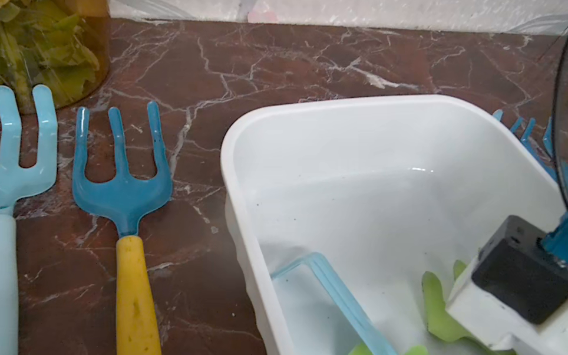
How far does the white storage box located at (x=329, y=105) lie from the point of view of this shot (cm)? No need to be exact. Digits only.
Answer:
30
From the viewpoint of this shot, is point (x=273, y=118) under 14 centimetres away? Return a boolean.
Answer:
False
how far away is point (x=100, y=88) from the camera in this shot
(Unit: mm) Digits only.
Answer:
345
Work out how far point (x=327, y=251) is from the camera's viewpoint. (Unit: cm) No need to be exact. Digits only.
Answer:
31
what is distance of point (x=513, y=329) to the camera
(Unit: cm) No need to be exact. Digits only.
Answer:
18
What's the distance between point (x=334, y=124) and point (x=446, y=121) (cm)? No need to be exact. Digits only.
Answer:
11
